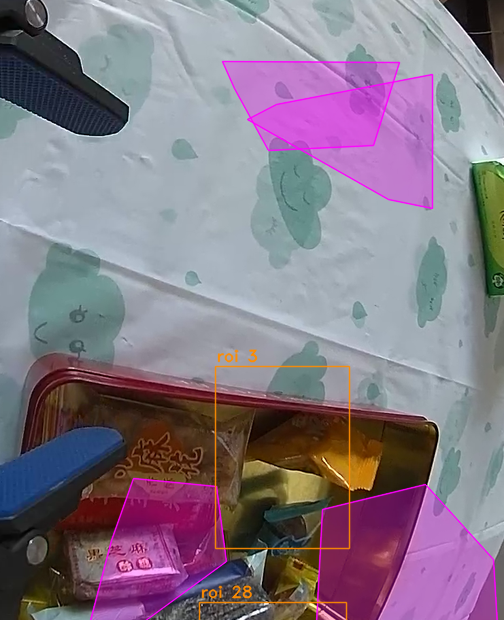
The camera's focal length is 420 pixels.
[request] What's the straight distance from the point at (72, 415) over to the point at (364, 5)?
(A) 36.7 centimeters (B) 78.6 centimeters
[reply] (A)
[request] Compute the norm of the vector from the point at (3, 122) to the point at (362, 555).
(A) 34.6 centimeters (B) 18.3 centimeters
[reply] (A)
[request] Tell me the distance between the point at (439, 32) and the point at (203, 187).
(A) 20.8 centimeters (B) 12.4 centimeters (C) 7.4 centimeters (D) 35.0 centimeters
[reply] (D)
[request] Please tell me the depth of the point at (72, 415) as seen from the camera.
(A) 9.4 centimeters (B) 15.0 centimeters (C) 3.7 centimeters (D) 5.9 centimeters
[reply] (B)
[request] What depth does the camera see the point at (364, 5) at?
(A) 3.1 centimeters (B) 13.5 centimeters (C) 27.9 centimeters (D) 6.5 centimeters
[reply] (C)
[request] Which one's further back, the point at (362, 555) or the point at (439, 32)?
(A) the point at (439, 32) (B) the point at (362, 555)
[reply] (A)
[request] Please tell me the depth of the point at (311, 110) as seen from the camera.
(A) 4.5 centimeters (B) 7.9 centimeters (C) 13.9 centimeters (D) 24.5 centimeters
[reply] (D)
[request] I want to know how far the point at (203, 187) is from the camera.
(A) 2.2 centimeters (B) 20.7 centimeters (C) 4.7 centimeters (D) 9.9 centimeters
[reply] (B)
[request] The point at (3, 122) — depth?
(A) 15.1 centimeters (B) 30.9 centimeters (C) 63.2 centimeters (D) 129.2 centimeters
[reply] (A)
